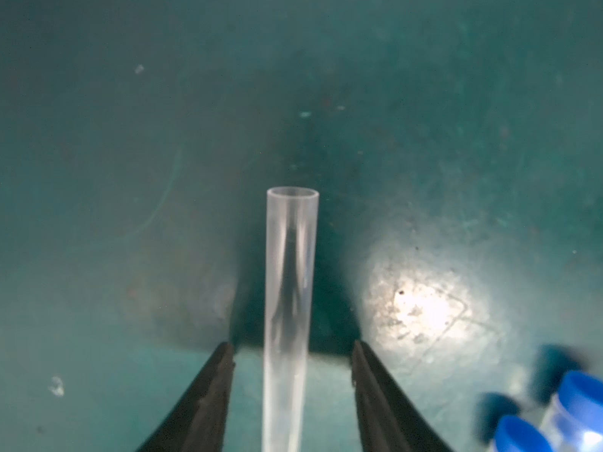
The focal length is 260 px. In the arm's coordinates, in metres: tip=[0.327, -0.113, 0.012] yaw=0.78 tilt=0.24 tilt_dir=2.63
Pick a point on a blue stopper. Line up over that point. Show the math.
Blue stopper: pixel (518, 437)
Spot straight below the gripper: (293, 362)
Gap right in the picture ≈ 0.076 m
Gap up in the picture ≈ -0.017 m
Picture right, in the arm's axes = (cos(yaw), sin(yaw)) = (cos(0.78), sin(0.78)) = (0.711, 0.703)
Picture up, in the arm's axes = (-sin(yaw), cos(yaw)) = (-0.703, 0.711)
Move = gap right × picture right + gap up × picture up = 0.076 × (0.711, 0.703) + (-0.017) × (-0.703, 0.711) = (0.066, 0.041) m
New position = tip + move = (0.327, -0.113) + (0.066, 0.041) = (0.393, -0.072) m
Length of the move = √(0.066² + 0.041²) = 0.078 m
Already lined up (within 0.02 m)? 0.078 ≥ 0.02, so no
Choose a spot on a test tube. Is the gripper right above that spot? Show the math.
Test tube: pixel (292, 204)
Spot straight below the gripper: (293, 362)
Gap right in the picture ≈ 0.000 m
Gap up in the picture ≈ 0.057 m
Picture right, in the arm's axes = (cos(yaw), sin(yaw)) = (cos(0.78), sin(0.78)) = (0.711, 0.703)
Picture up, in the arm's axes = (-sin(yaw), cos(yaw)) = (-0.703, 0.711)
Move = gap right × picture right + gap up × picture up = 0.000 × (0.711, 0.703) + 0.057 × (-0.703, 0.711) = (-0.040, 0.041) m
New position = tip + move = (0.327, -0.113) + (-0.040, 0.041) = (0.287, -0.072) m
Length of the move = √((-0.040)² + 0.041²) = 0.057 m
Lined up (within 0.02 m)? 0.057 ≥ 0.02, so no
